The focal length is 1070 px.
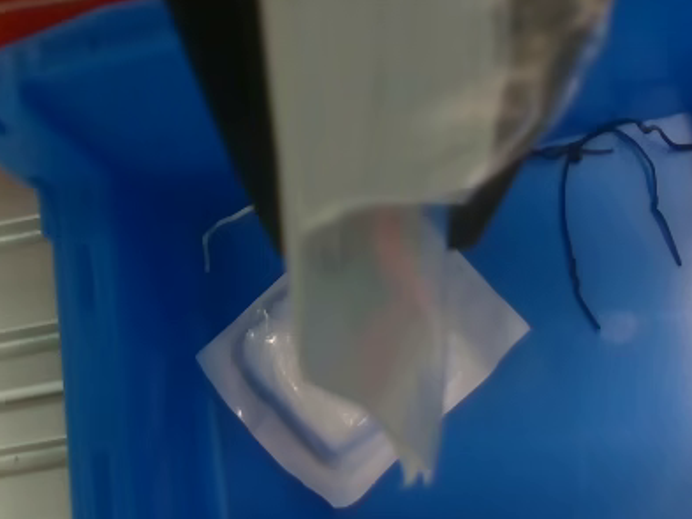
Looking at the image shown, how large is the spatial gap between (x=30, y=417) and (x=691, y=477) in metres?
0.213

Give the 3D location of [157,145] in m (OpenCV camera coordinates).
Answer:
(-0.054, -0.033, 0.310)

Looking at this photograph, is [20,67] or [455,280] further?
[455,280]

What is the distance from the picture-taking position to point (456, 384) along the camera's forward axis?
33.5 centimetres

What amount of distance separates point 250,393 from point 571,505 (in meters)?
0.104

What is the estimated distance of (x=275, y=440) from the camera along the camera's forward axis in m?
0.338

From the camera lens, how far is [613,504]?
0.323 m

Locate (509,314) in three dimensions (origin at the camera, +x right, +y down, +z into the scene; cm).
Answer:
(5.2, 1.7, 33.9)

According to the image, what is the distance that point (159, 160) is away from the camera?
321mm

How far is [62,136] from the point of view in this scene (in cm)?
28.8

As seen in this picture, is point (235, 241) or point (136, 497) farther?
point (235, 241)

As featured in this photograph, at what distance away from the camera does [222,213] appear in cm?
36.5

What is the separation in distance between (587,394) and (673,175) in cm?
7.6

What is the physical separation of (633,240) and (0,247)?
0.217 meters

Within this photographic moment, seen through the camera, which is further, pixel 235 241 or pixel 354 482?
pixel 235 241

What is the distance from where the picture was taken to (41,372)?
36.6 centimetres

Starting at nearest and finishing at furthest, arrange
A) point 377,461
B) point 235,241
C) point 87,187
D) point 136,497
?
point 136,497 → point 87,187 → point 377,461 → point 235,241

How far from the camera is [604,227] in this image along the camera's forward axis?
34.4 cm

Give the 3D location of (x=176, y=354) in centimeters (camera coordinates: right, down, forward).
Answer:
(-5.4, 3.0, 34.0)

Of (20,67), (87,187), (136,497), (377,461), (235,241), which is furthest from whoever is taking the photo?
(235,241)

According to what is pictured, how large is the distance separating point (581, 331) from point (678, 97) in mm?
79

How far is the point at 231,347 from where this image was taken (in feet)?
1.137

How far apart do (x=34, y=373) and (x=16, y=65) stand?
5.39 inches
